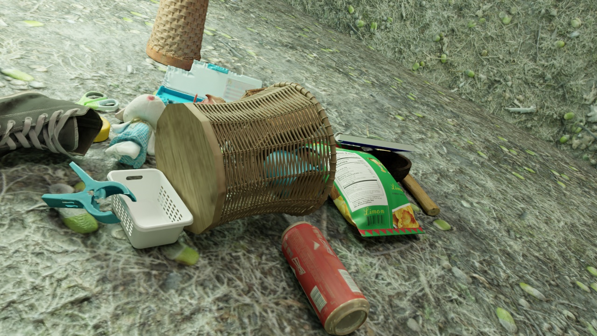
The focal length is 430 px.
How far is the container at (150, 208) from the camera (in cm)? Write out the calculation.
Edges: (112, 209), (188, 209)
Real span ~ 10.8 cm
Apparent span = 188 - 112 = 76 px
Depth = focal length * real span / apparent span = 430 * 10.8 / 76 = 61.1 cm
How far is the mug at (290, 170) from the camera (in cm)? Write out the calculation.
Edges: (269, 180), (312, 148)
Real span ~ 10.1 cm
Apparent span = sqrt((312 - 269)**2 + (180 - 148)**2) = 54 px
Depth = focal length * real span / apparent span = 430 * 10.1 / 54 = 80.4 cm
